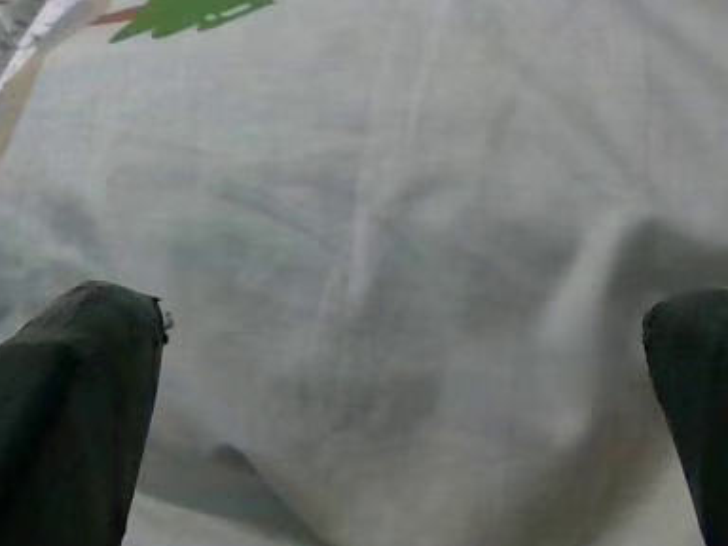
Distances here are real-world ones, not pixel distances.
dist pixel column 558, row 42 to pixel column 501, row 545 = 138 mm
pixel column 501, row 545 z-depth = 210 mm
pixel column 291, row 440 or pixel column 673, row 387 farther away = pixel column 291, row 440
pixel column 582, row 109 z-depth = 204 mm
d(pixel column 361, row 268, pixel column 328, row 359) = 25 mm
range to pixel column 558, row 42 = 213 mm
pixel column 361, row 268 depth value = 199 mm
